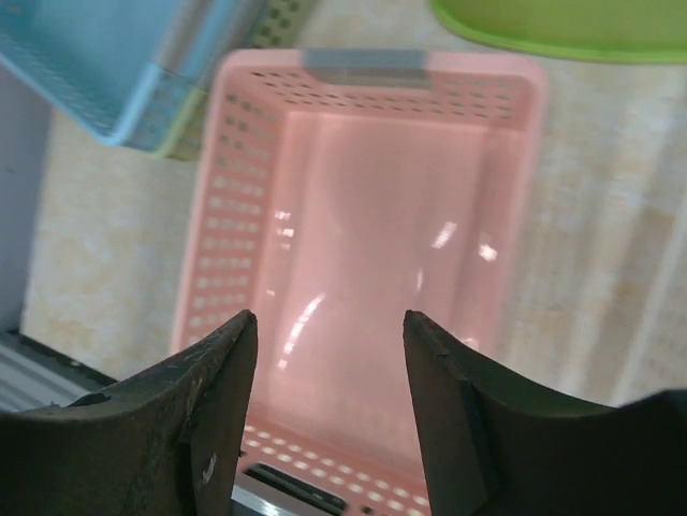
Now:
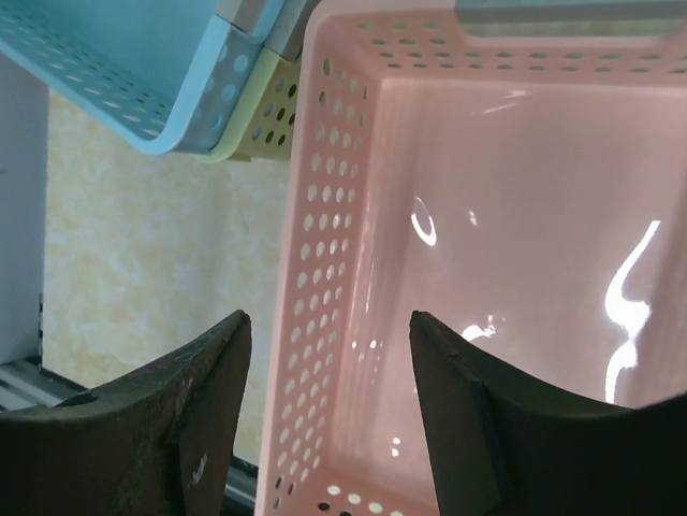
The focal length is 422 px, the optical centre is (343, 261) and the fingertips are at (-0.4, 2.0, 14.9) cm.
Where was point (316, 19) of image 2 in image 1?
[221, 67]
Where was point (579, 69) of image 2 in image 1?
[403, 109]
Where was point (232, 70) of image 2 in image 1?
[171, 96]
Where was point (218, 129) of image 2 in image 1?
[159, 135]
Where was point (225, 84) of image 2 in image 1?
[166, 105]
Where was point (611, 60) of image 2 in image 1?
[415, 104]
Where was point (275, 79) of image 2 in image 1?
[202, 104]
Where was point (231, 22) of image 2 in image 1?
[161, 66]
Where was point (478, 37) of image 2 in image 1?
[328, 84]
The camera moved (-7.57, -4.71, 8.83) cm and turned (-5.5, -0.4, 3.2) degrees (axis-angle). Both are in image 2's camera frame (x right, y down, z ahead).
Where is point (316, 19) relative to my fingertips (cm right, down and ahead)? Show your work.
Match in image 1: (221, 67)
Lens distortion: small
Corrected for the turn = (221, 67) rotated by (5.5, 0.4, -3.2) degrees = (206, 24)
Shift in x = 206 - 316 = -110 px
Pixels from centre = 206 - 343 = -137 px
Depth = (focal length * move right - pixels from centre * move ahead) / shift = (422 * (-7.57) - (-137) * 8.83) / (-110) = (-3194.54 - (-1209.71)) / (-110) = -1984.83 / (-110) = 18.0 cm
Right of the camera = (x - centre x) * depth / focal length = (316 - 343) * 18.0 / 422 = -1.2 cm
Down from the camera = (y - centre y) * depth / focal length = (19 - 261) * 18.0 / 422 = -10.3 cm
From the fingertips = (right, down, depth) - fingertips = (-1.2, -10.3, 18.0) - (-0.4, 2.0, 14.9) = (-0.8, -12.3, 3.1) cm
Between the fingers? no
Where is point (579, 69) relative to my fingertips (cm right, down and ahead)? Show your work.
Match in image 1: (403, 109)
Lens distortion: small
Corrected for the turn = (403, 109) rotated by (5.5, 0.4, -3.2) degrees = (398, 58)
Shift in x = 398 - 579 = -181 px
Pixels from centre = 398 - 343 = 55 px
Depth = (focal length * move right - pixels from centre * move ahead) / shift = (422 * (-7.57) - 55 * 8.83) / (-181) = (-3194.54 - 485.65) / (-181) = -3680.19 / (-181) = 20.3 cm
Right of the camera: about 11.5 cm
Down from the camera: about -9.4 cm
From the fingertips = (right, down, depth) - fingertips = (11.5, -9.4, 20.3) - (-0.4, 2.0, 14.9) = (11.9, -11.4, 5.4) cm
Between the fingers? no
